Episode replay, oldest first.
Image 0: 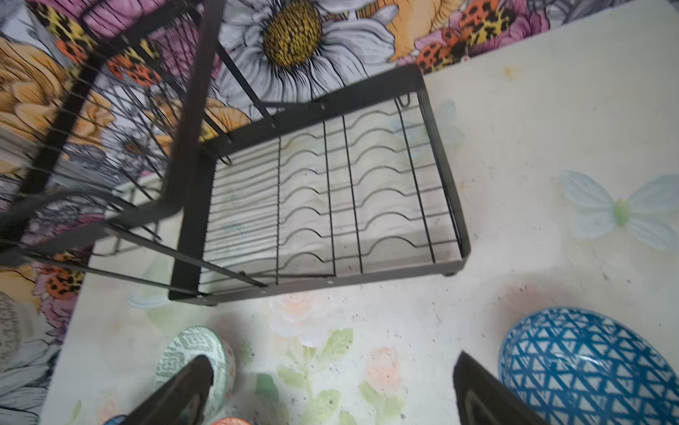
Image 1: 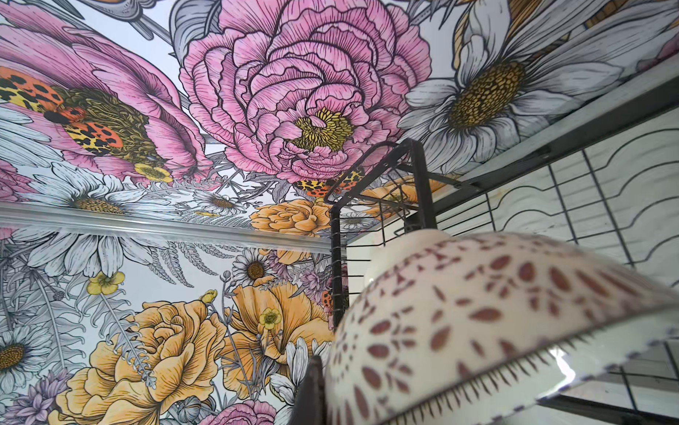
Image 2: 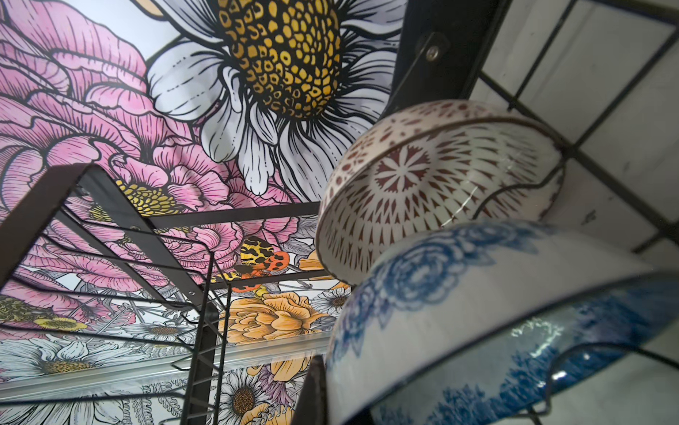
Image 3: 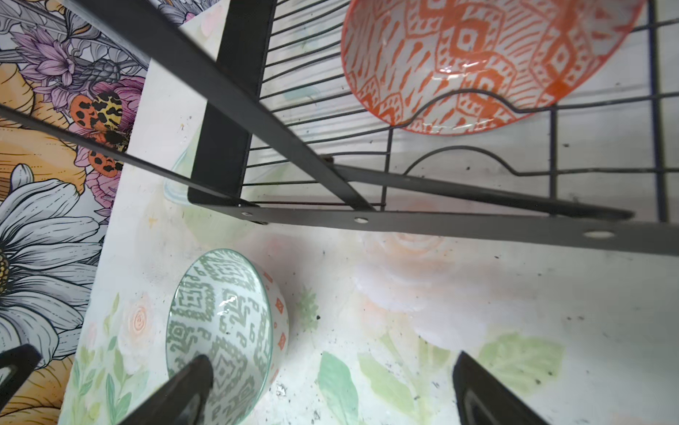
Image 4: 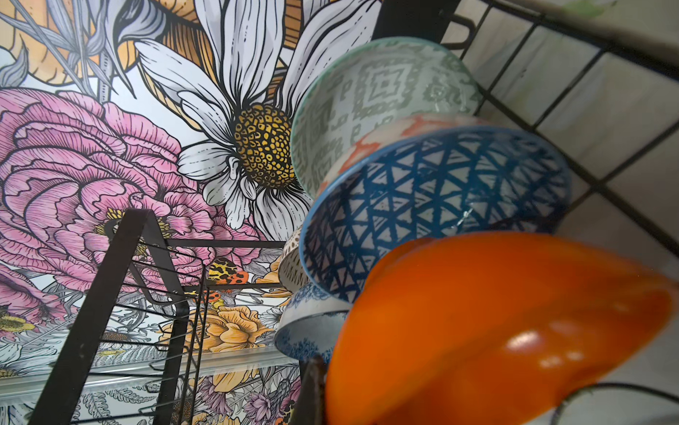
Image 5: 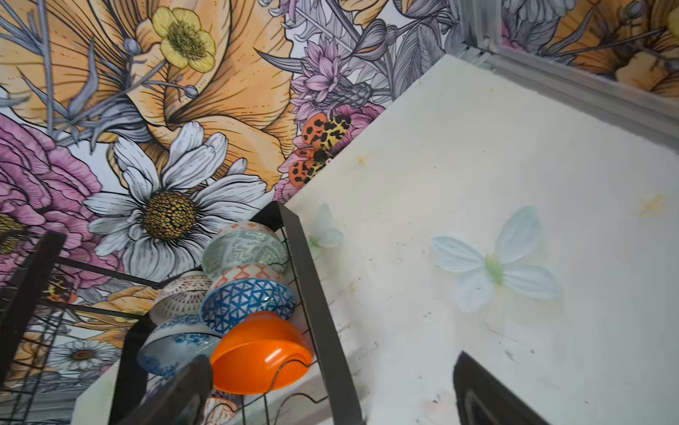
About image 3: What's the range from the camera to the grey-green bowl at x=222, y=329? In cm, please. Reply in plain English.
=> Somewhere near 22.2 centimeters.
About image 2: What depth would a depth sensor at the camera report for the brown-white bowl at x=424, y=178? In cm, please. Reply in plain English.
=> It's 15.7 centimeters away.
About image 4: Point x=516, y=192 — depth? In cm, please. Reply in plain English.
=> 12.0 centimeters or so.
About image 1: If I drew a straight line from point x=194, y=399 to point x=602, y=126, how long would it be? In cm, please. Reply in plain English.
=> approx 88.8 centimeters
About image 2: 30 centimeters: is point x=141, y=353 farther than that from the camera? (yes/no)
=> yes
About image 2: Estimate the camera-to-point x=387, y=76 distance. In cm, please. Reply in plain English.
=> Depth: 20.4 centimeters.
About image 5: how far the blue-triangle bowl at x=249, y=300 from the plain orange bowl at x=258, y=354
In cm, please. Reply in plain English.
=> Roughly 6.0 centimeters.
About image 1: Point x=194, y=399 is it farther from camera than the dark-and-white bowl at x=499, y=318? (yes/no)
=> yes
